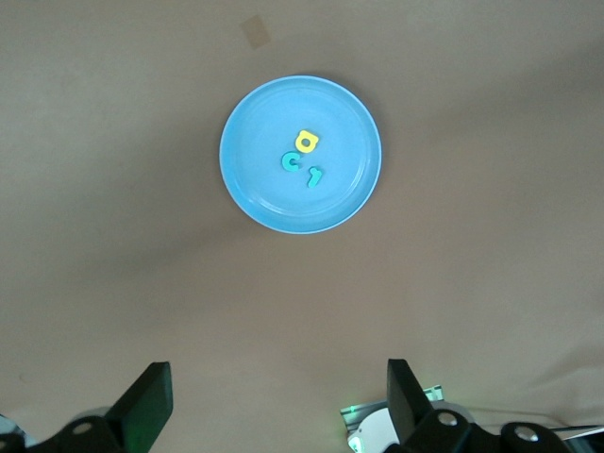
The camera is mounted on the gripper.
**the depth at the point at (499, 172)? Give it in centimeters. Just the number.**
48.6

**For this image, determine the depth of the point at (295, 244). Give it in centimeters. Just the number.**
52.8

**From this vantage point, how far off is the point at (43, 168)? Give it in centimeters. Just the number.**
46.6

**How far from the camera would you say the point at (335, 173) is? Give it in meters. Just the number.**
0.474

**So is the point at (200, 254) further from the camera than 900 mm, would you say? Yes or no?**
no

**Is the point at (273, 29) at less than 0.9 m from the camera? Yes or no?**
yes

